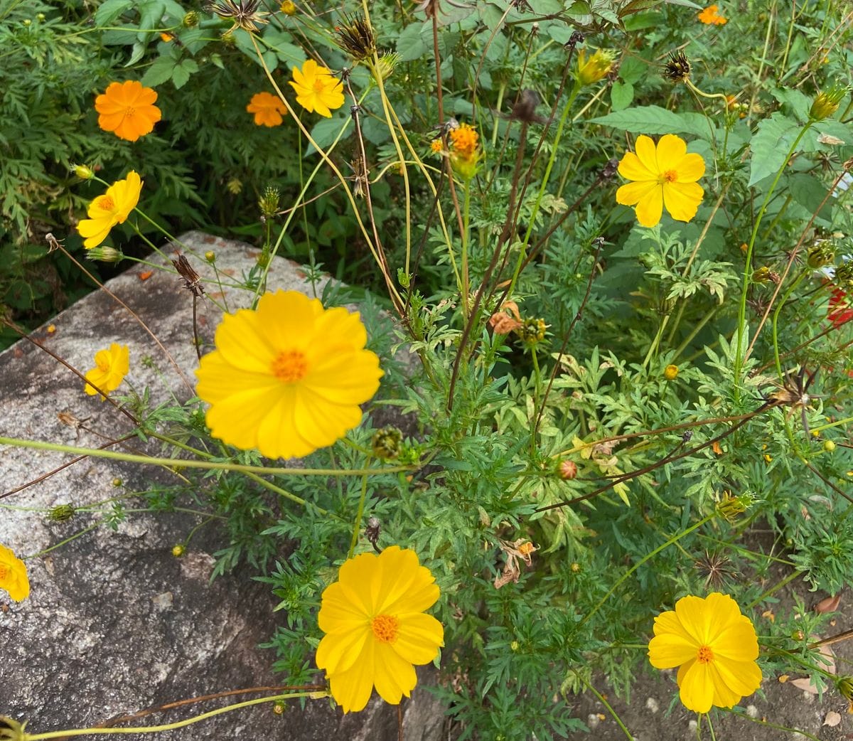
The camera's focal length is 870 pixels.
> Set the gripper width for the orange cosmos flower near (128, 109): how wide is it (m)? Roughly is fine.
0.05 metres
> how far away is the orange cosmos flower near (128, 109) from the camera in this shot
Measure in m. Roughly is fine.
0.65 metres
